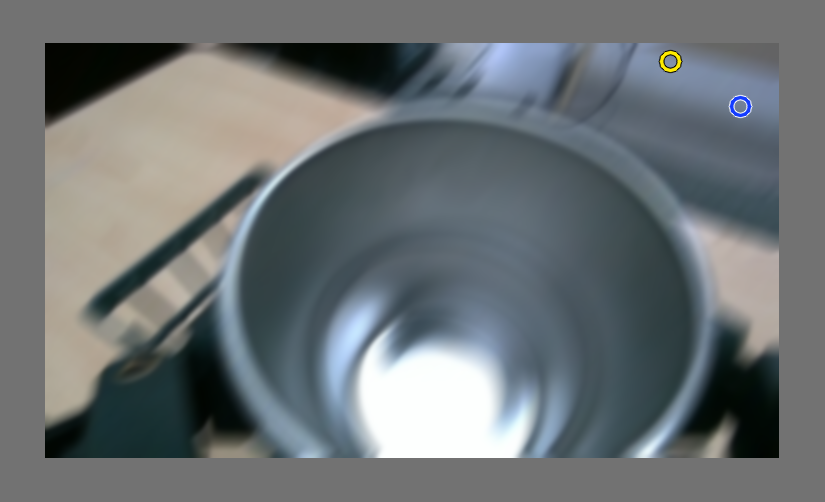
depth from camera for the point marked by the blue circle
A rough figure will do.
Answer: 1.53 m
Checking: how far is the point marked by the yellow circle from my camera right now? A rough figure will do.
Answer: 1.74 m
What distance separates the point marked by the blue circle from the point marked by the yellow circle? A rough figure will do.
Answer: 0.38 m
